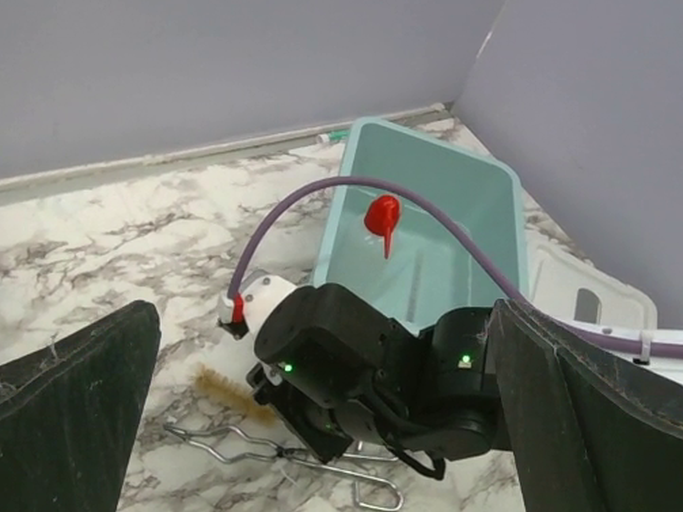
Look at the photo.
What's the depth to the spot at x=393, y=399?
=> 35.9 centimeters from the camera.
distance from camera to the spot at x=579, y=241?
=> Roughly 93.2 centimeters from the viewpoint.
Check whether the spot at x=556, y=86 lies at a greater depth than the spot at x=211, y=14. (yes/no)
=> Yes
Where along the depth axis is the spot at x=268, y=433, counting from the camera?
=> About 57.4 centimeters from the camera.
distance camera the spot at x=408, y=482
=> It's 58.2 centimeters away.
